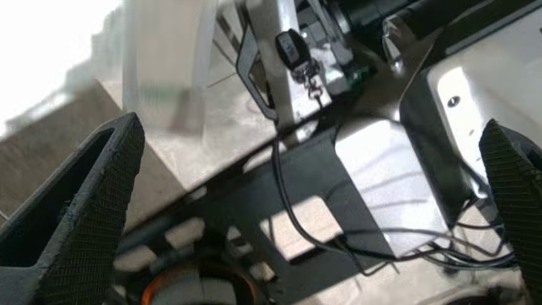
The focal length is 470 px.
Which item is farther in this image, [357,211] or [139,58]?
[357,211]

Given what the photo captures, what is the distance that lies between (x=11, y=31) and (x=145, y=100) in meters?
0.060

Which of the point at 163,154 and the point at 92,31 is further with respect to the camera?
the point at 163,154

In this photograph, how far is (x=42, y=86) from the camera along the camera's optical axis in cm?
20.4

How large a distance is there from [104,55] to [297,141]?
168 millimetres

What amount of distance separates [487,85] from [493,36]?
2.04 inches

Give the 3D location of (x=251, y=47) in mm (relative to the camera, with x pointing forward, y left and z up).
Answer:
(915, 38, 207)

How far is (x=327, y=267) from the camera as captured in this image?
402 mm

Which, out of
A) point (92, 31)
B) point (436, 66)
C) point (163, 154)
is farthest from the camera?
point (163, 154)

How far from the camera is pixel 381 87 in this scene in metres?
0.339

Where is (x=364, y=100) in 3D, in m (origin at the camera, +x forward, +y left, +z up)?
(0.336, -0.068, 0.038)

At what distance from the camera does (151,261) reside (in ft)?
1.198

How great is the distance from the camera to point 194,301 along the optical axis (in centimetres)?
32.9

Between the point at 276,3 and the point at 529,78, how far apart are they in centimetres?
61.5

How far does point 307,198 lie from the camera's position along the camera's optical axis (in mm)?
355

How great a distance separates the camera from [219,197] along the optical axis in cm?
34.9

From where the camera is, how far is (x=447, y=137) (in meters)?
0.347

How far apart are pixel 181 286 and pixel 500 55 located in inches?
10.72

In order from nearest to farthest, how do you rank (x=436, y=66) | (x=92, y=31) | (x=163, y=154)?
1. (x=92, y=31)
2. (x=436, y=66)
3. (x=163, y=154)

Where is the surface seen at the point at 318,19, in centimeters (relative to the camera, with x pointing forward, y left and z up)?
(88.7, -9.0, 25.4)

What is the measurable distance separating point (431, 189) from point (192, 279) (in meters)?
0.196

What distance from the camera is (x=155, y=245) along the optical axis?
1.186 ft
